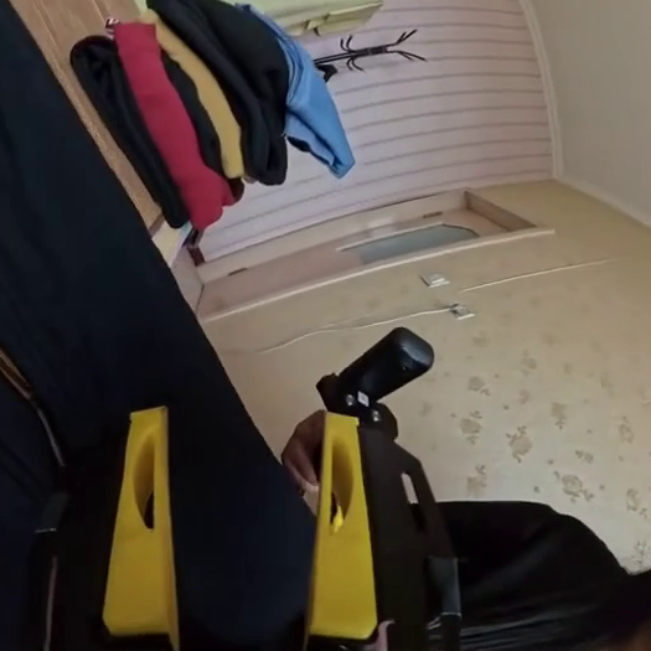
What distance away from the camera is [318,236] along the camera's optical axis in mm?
2451

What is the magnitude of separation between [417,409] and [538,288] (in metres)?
0.868

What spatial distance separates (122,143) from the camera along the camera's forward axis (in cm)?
45.2

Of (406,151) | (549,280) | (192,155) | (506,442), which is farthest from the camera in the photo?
(406,151)

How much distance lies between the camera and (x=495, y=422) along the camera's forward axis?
3.222 feet

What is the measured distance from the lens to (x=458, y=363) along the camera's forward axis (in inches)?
47.59

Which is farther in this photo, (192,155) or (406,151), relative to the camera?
(406,151)

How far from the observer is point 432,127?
2191 millimetres

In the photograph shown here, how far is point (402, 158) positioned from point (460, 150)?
0.443 metres

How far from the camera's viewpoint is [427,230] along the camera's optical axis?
2320 mm

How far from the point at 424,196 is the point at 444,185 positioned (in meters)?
0.174

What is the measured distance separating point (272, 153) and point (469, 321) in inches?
41.75

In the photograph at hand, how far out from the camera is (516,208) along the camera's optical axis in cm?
211.1

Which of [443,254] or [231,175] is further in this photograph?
[443,254]

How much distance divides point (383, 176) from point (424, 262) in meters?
0.846

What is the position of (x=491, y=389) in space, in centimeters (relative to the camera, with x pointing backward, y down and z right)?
(-108.3, 17.9, 54.5)

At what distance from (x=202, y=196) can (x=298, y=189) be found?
184.0 cm

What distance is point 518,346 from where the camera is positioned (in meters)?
1.211

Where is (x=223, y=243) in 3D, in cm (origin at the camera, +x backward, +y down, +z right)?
(-241.7, -59.8, -68.9)

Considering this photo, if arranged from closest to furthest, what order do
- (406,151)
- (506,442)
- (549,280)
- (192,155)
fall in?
1. (192,155)
2. (506,442)
3. (549,280)
4. (406,151)

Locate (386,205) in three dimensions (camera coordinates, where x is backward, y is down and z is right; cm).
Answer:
(-247.4, -85.1, 44.1)

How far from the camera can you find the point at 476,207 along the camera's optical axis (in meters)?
2.430
